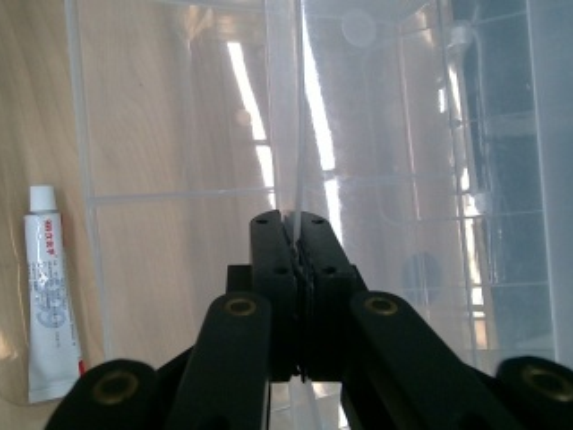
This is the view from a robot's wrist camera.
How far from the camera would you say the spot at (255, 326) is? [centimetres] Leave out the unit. 6.4
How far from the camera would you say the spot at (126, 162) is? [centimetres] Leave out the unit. 26.4
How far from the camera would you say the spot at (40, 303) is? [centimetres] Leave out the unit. 22.4
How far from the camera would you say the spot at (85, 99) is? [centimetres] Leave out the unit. 25.4
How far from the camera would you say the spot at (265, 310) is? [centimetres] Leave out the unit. 6.9
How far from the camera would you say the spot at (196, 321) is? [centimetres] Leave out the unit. 28.1
